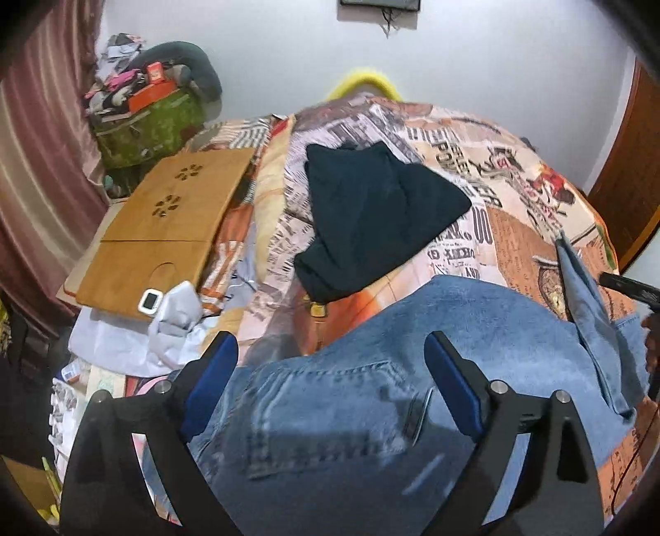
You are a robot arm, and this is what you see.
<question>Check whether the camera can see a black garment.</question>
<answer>Yes</answer>
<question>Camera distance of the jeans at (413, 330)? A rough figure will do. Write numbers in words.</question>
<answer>One hundred ninety-eight millimetres</answer>
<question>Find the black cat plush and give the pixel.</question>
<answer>Not in view</answer>
